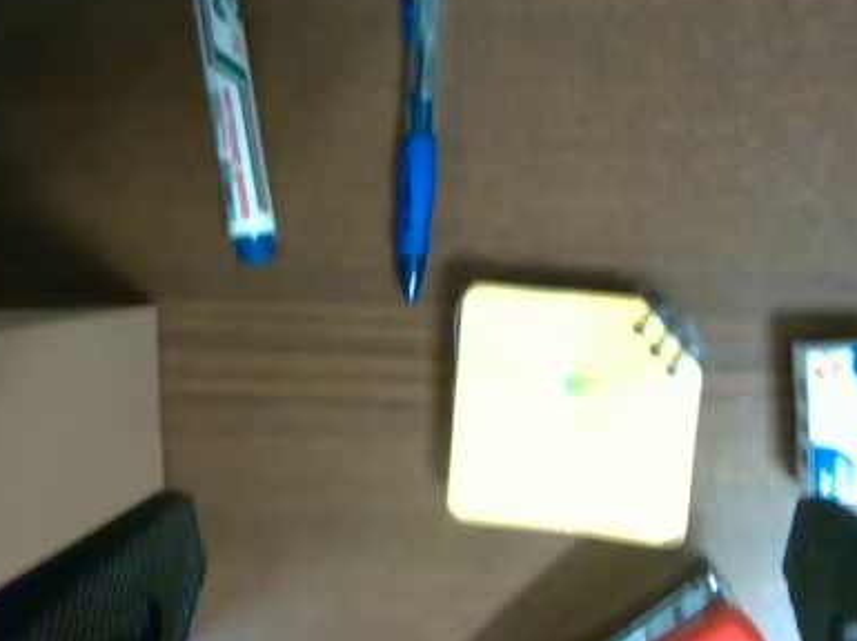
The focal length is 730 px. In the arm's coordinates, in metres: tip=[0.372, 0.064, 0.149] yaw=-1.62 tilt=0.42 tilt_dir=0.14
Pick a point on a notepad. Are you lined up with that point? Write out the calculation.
Notepad: pixel (579, 370)
Where the gripper would land: (534, 357)
Gap right in the picture: about 0.015 m
Gap up in the picture: about -0.004 m
Picture right, in the arm's axes = (cos(yaw), sin(yaw)) = (cos(-1.62), sin(-1.62)) = (-0.049, -0.999)
Picture up, in the arm's axes = (-sin(yaw), cos(yaw)) = (0.999, -0.049)
Move = gap right * picture right + gap up * picture up = 0.015 * (-0.049, -0.999) + (-0.004) * (0.999, -0.049) = (-0.005, -0.015) m
Goal = tip + move = (0.372, 0.064) + (-0.005, -0.015) = (0.367, 0.049) m
Length of the move = sqrt((-0.005)^2 + (-0.015)^2) = 0.016 m
Lined up (within 0.02 m)? 0.016 < 0.02, so yes
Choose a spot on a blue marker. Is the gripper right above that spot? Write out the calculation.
Blue marker: pixel (219, 52)
Where the gripper would land: (534, 357)
Gap right in the picture: about -0.107 m
Gap up in the picture: about 0.102 m
Picture right, in the arm's axes = (cos(yaw), sin(yaw)) = (cos(-1.62), sin(-1.62)) = (-0.049, -0.999)
Picture up, in the arm's axes = (-sin(yaw), cos(yaw)) = (0.999, -0.049)
Move = gap right * picture right + gap up * picture up = -0.107 * (-0.049, -0.999) + 0.102 * (0.999, -0.049) = (0.107, 0.102) m
Goal = tip + move = (0.372, 0.064) + (0.107, 0.102) = (0.479, 0.166) m
Length of the move = sqrt(0.107^2 + 0.102^2) = 0.148 m
Lined up (within 0.02 m)? 0.148 >= 0.02, so no
